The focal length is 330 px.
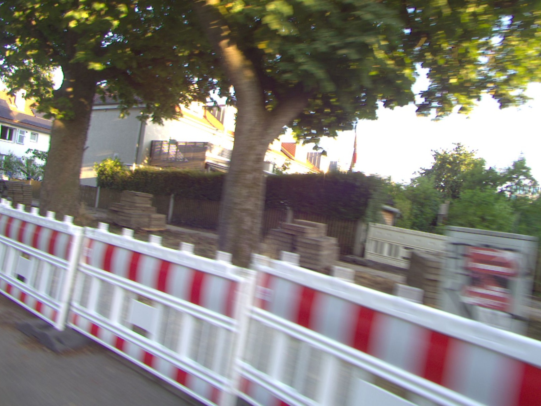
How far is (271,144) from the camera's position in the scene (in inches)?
225

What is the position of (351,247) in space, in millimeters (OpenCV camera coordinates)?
(2314, 1217, 9401)

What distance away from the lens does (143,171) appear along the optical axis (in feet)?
49.6

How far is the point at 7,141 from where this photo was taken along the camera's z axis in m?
33.5

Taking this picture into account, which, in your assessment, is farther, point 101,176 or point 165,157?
point 165,157

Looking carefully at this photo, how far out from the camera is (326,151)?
332 inches

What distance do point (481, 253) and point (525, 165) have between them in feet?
57.5

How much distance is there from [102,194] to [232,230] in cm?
1379

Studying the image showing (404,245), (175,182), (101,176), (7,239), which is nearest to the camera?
(7,239)

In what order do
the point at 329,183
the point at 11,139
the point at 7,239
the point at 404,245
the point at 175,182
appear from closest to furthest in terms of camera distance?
the point at 7,239
the point at 404,245
the point at 329,183
the point at 175,182
the point at 11,139

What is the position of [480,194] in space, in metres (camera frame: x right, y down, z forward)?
(9.94, -0.41, 15.22)

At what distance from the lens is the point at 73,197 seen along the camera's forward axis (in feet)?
28.4

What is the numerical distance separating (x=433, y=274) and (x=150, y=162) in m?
17.5

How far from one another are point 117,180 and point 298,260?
1283 centimetres

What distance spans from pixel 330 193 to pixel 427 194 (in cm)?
753

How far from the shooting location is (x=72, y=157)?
28.4 feet

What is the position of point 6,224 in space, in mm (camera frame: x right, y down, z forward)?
(-3341, 272, 4433)

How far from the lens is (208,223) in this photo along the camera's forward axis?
1263cm

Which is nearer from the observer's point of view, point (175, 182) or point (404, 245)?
point (404, 245)

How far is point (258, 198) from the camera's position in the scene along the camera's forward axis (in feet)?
17.6

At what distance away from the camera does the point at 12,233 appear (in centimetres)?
427

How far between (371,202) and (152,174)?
976 cm
